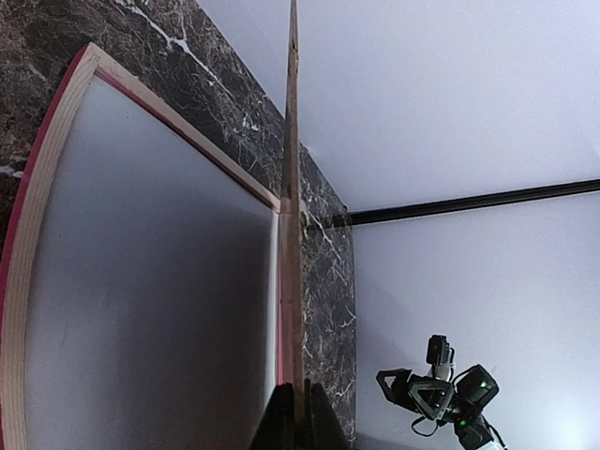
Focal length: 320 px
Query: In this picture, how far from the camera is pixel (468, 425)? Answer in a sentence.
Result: It's 17.9 inches away.
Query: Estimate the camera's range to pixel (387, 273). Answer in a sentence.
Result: Its depth is about 37.0 inches.
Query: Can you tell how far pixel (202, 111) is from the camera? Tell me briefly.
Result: About 12.6 inches.
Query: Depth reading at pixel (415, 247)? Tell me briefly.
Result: 36.7 inches or so.
